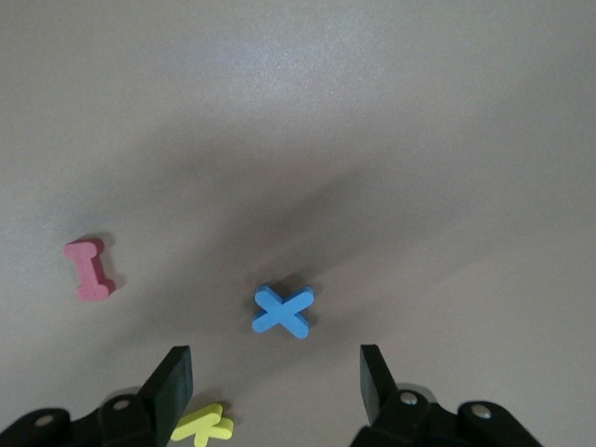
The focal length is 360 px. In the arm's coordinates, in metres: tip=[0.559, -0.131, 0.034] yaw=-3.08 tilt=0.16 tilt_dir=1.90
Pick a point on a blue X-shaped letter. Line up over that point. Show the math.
Blue X-shaped letter: at (282, 312)
Where the gripper would land: (276, 319)
Error right in the picture: about 0.003 m
Error up in the picture: about 0.004 m
Picture right, in the arm's axes = (cos(yaw), sin(yaw)) = (cos(-3.08), sin(-3.08)) = (-0.998, -0.062)
Picture up, in the arm's axes = (-sin(yaw), cos(yaw)) = (0.062, -0.998)
Move = error right * picture right + error up * picture up = 0.003 * (-0.998, -0.062) + 0.004 * (0.062, -0.998) = (-0.003, -0.004) m
New position = tip + move = (0.559, -0.131) + (-0.003, -0.004) = (0.556, -0.135) m
Length of the move = sqrt((-0.003)^2 + (-0.004)^2) = 0.005 m
Already lined up (within 0.02 m)? 0.005 < 0.02, so yes
